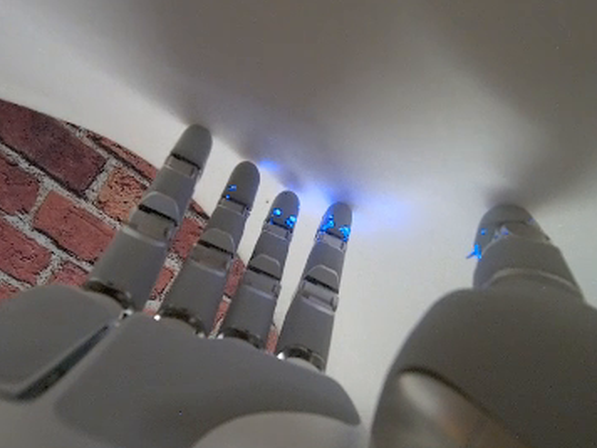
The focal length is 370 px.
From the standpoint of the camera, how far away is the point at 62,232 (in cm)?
46.0

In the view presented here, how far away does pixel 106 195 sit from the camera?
1.514ft

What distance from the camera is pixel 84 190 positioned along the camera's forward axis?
1.490 feet

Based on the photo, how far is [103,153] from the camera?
1.470 feet

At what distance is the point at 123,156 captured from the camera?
1.492ft

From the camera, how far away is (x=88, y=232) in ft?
1.54

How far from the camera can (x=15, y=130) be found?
0.42 meters

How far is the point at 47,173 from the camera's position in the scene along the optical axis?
1.439ft
